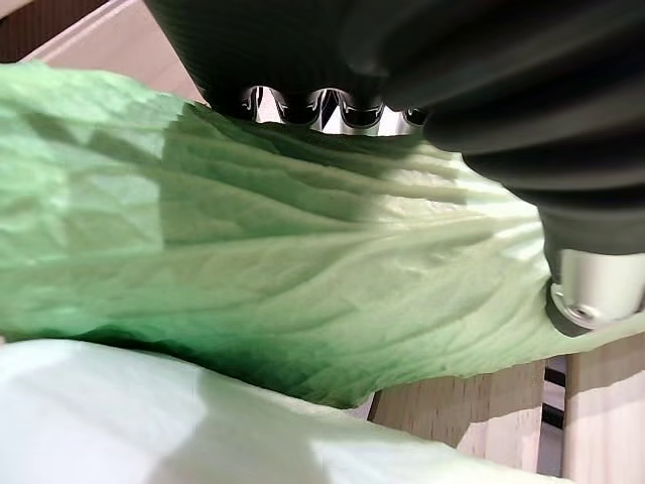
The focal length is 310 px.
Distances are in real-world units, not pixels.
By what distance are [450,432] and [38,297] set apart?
5.88 inches

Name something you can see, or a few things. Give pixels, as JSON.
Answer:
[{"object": "big green cabbage leaf", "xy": [252, 252]}]

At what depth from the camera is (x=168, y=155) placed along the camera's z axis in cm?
9.1

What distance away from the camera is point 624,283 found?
0.267 ft

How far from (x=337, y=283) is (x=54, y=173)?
8.4cm

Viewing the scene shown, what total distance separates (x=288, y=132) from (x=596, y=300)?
103 millimetres

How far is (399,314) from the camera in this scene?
0.10m

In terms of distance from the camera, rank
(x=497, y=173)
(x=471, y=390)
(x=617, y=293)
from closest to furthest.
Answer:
(x=497, y=173)
(x=617, y=293)
(x=471, y=390)

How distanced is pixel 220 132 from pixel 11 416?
9.0cm

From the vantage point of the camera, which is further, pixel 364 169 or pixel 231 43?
pixel 364 169

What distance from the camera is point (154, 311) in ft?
0.30

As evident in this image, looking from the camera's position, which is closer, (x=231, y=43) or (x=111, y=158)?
(x=231, y=43)

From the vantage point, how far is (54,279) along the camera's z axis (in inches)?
3.40

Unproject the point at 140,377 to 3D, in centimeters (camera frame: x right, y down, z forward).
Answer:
(-5.1, 3.1, 8.6)

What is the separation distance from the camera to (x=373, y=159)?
10.1cm

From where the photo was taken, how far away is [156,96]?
0.10 meters

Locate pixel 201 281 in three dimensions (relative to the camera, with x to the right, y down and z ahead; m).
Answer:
(-0.036, 0.005, 0.090)

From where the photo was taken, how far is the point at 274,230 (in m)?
0.09
